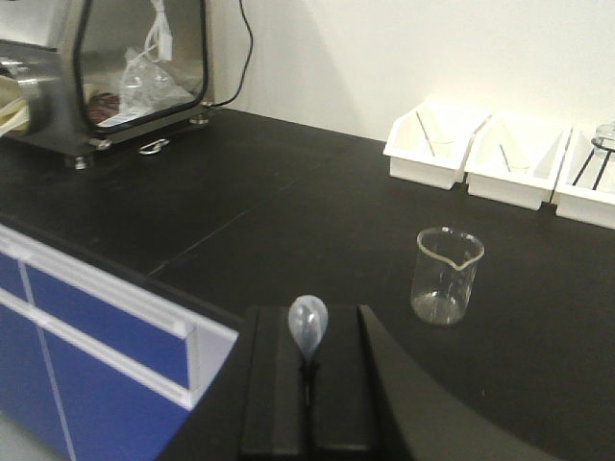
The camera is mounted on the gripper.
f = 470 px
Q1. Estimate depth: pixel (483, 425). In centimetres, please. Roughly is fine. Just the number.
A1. 7

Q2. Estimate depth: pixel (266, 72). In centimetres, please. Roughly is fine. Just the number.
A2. 128

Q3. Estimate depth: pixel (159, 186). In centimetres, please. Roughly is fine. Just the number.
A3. 90

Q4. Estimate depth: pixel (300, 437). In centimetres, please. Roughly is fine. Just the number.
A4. 8

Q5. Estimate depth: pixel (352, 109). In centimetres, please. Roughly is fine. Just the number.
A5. 120

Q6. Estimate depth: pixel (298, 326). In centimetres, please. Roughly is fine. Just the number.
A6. 11

